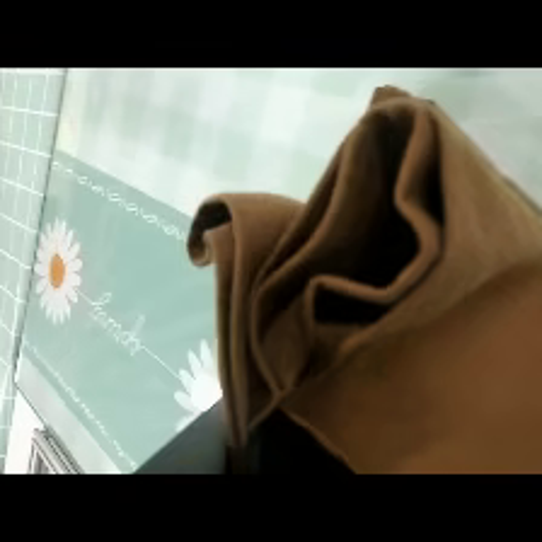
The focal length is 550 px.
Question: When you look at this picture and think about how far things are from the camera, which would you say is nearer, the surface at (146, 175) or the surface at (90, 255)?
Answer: Pretty sure it's the surface at (146, 175).

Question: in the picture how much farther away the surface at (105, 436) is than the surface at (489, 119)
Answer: The surface at (105, 436) is farther by 11.9 inches.

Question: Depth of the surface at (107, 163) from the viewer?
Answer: The depth is 22.2 inches.

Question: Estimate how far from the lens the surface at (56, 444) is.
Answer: I'd say 26.5 inches.

